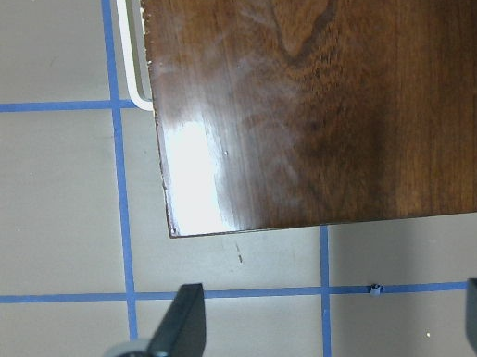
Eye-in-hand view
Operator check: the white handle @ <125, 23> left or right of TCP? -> left
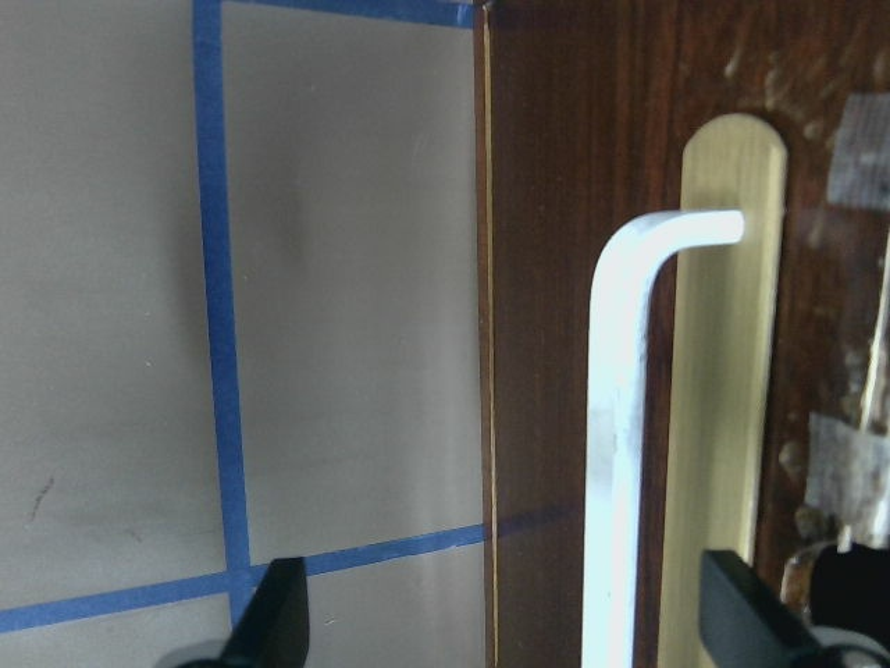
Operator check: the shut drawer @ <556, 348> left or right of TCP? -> right
